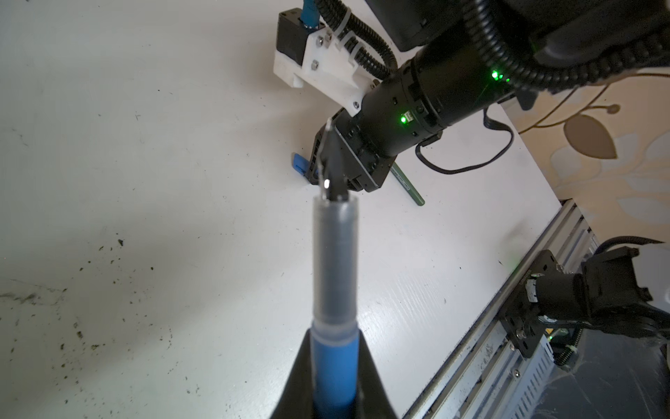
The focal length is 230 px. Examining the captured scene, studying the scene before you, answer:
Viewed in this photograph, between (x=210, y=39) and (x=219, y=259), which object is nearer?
(x=219, y=259)

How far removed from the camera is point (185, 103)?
257mm

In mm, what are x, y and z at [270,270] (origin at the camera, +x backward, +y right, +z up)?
(-243, -66, -60)

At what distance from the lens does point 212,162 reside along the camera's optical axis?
9.84 inches

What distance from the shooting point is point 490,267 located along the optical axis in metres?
0.372

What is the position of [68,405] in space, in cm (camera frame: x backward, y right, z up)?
(-16.5, -18.8, -13.0)

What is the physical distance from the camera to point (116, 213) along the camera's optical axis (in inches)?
8.09

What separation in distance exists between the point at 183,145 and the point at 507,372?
1.594 feet

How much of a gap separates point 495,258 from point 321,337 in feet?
1.390

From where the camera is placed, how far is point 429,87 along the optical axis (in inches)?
6.13

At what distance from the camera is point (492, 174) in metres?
0.448

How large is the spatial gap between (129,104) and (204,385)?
259mm

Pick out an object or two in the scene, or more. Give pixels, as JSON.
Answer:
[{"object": "blue pen", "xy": [335, 254]}]

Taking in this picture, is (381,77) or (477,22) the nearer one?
(477,22)

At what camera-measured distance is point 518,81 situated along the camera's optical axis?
4.69 inches

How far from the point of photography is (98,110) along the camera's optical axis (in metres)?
0.223

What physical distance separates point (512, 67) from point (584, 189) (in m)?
0.635

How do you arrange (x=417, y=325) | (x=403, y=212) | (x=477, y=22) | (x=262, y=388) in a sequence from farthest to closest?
(x=403, y=212)
(x=417, y=325)
(x=262, y=388)
(x=477, y=22)
